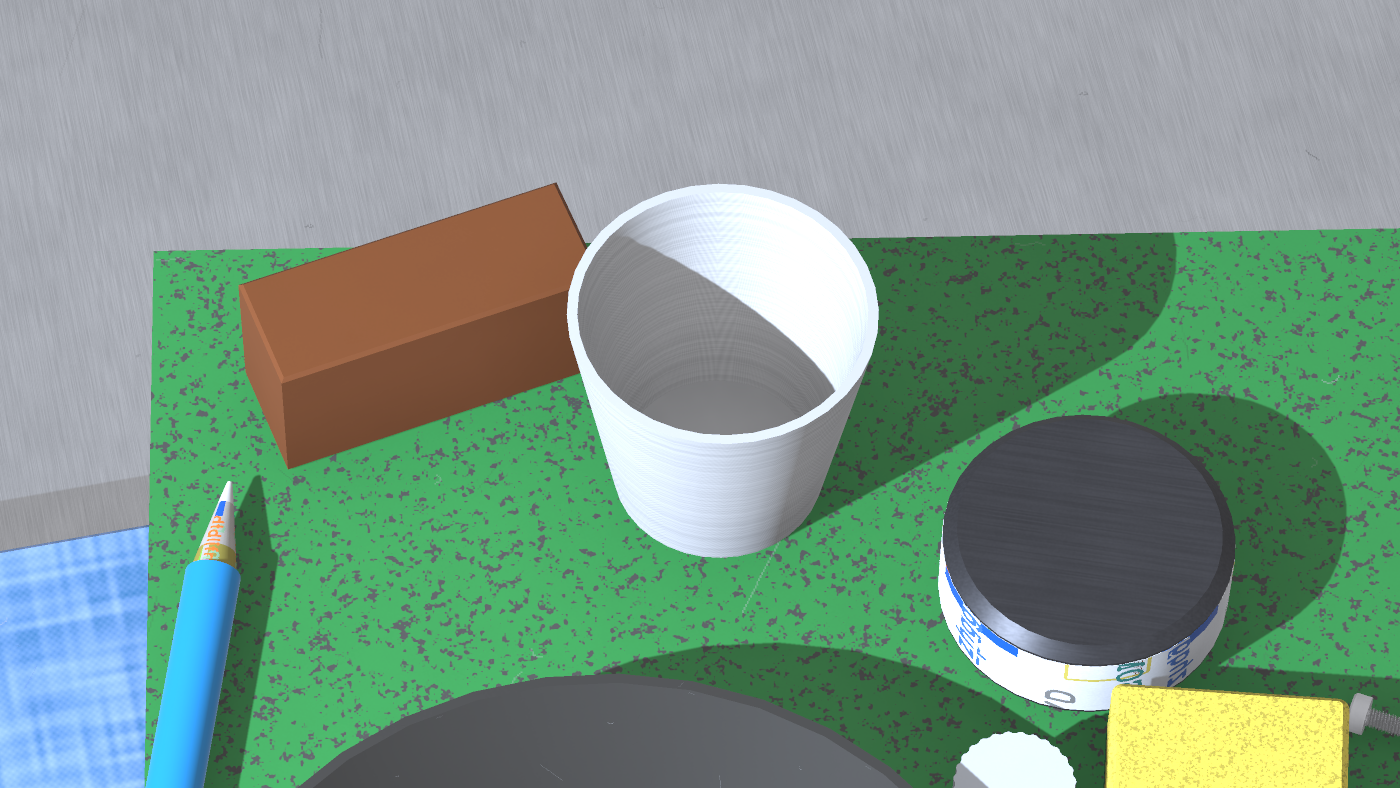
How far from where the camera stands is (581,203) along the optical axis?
2968 millimetres

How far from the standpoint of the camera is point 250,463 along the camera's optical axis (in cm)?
192.6

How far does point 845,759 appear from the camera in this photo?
1.82 m

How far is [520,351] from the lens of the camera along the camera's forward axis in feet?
6.30

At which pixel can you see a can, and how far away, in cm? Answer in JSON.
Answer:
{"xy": [1085, 561], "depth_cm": 187.0}

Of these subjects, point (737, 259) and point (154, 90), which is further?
point (154, 90)

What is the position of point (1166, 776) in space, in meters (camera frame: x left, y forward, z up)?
(-0.132, 1.840, -0.108)

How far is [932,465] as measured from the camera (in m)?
1.93

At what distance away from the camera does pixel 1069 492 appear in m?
1.88

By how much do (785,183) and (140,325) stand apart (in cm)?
30.3

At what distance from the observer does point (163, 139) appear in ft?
9.79

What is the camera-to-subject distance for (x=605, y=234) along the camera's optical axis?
187.1 centimetres

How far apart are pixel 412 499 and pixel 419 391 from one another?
0.03 metres

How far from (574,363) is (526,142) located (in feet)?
3.46

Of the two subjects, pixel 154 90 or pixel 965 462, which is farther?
pixel 154 90

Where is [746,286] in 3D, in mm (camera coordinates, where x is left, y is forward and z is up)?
(-14, 1907, 32)
